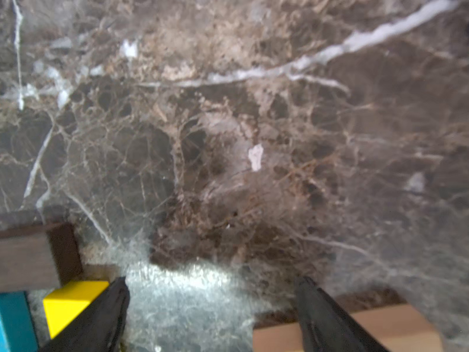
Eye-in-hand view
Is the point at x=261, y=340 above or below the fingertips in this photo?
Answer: Below.
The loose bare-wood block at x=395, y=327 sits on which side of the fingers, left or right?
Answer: Right.
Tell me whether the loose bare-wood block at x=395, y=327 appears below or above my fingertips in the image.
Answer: Below.
